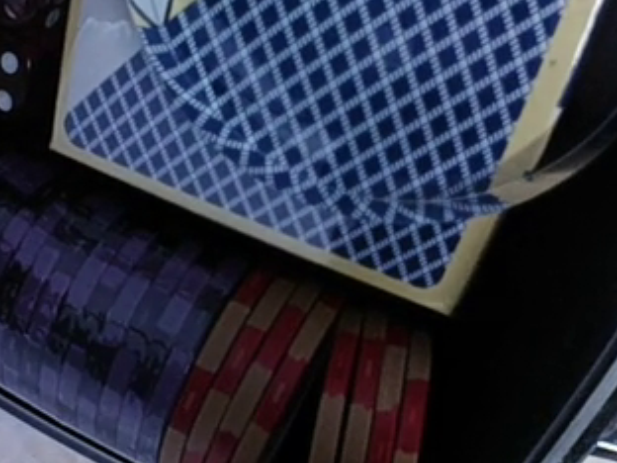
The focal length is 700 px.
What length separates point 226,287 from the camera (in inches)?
3.86

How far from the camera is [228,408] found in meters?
0.093

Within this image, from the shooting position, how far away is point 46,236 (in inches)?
3.90

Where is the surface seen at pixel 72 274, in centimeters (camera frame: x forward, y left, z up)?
(9.8, 3.4, -0.6)

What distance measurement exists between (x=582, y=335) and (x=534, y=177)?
0.021 metres

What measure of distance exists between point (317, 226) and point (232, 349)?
0.020m

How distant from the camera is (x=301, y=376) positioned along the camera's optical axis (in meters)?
0.093

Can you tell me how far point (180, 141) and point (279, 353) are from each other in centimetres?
3.2

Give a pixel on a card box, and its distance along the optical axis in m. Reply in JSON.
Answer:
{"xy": [337, 90], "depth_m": 0.080}

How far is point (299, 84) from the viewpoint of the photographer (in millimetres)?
80

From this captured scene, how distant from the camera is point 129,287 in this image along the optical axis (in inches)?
3.82

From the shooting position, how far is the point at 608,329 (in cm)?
8.0

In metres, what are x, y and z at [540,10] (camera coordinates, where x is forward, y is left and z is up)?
(0.069, -0.025, 0.023)

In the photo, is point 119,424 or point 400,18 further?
point 119,424

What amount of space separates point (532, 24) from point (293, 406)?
0.189 feet

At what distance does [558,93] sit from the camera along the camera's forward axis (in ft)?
0.238

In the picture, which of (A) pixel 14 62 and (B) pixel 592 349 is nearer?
(B) pixel 592 349
